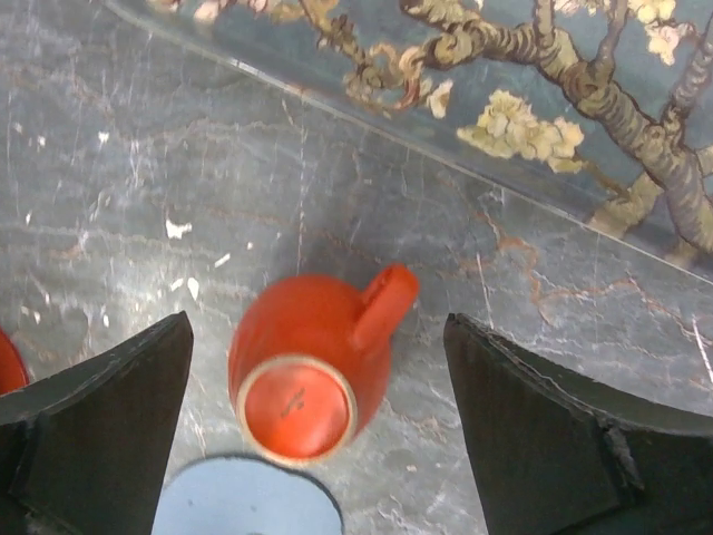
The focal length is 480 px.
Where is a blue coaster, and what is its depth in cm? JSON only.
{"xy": [231, 495], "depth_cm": 21.9}
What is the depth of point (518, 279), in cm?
19.1
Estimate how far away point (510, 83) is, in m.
0.173
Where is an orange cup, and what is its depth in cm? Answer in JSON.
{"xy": [309, 351], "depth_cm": 14.9}
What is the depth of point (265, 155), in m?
0.189
